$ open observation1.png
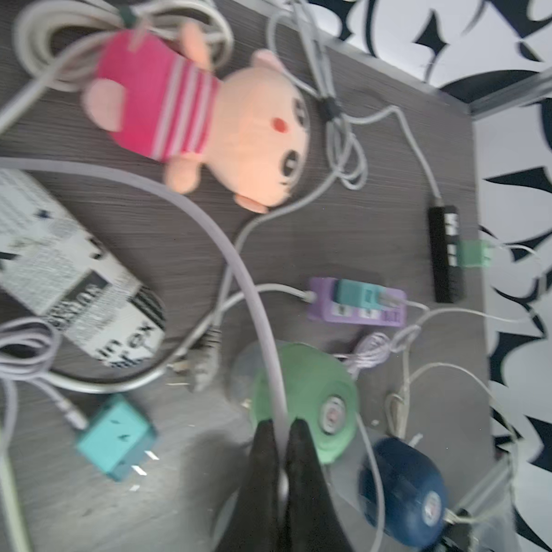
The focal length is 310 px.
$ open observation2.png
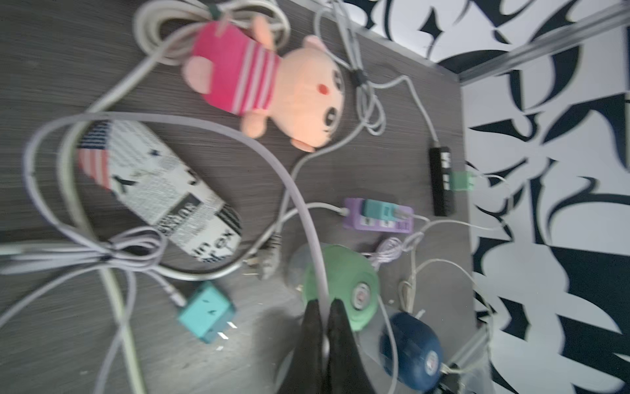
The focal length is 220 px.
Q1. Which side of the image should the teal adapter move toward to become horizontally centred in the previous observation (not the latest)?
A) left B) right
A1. B

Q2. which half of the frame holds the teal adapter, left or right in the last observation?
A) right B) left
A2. B

